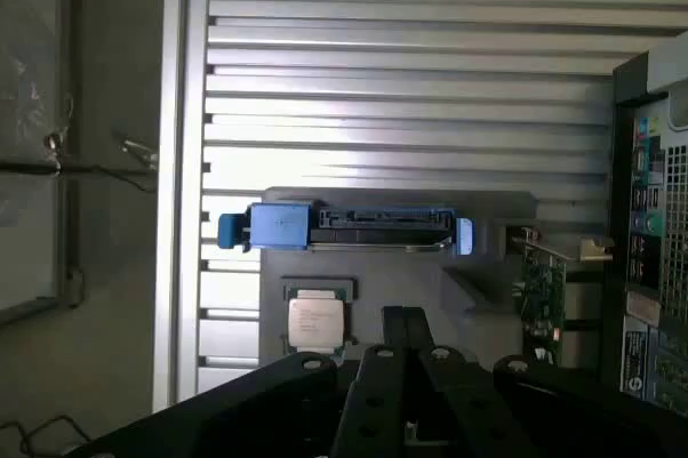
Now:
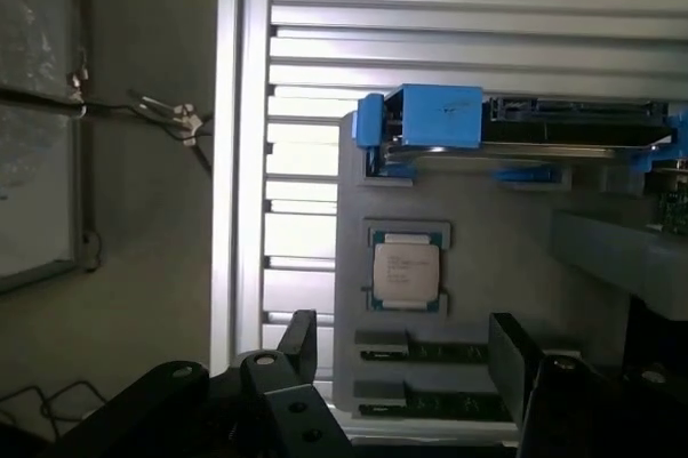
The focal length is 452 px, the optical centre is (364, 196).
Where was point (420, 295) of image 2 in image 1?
[327, 342]
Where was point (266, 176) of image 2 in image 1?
[202, 240]
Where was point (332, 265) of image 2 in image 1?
[257, 315]
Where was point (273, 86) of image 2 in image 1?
[208, 164]
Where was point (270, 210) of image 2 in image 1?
[206, 269]
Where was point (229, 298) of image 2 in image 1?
[169, 345]
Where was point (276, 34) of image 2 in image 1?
[210, 121]
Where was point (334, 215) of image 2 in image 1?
[258, 273]
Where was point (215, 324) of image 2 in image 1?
[157, 368]
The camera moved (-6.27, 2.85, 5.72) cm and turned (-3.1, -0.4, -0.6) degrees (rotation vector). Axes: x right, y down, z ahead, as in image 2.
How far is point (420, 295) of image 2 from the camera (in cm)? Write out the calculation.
Match in image 1: (327, 342)
Lens distortion: small
Without the rotation = (327, 342) rotated by (3.1, 0.4, 0.6) degrees = (329, 315)
Shift in x = 329 - 420 = -91 px
Pixels from centre = 329 - 364 = -35 px
Depth = (focal length * move right - pixels from centre * move ahead) / shift = (452 * (-6.27) - (-35) * 5.72) / (-91) = (-2834.04 - (-200.2)) / (-91) = -2633.84 / (-91) = 28.9 cm
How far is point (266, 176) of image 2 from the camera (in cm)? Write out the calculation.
Match in image 1: (202, 240)
Lens distortion: small
Without the rotation = (202, 240) rotated by (3.1, 0.4, 0.6) degrees = (206, 214)
Shift in x = 206 - 266 = -60 px
Pixels from centre = 206 - 364 = -158 px
Depth = (focal length * move right - pixels from centre * move ahead) / shift = (452 * (-6.27) - (-158) * 5.72) / (-60) = (-2834.04 - (-903.76)) / (-60) = -1930.28 / (-60) = 32.2 cm
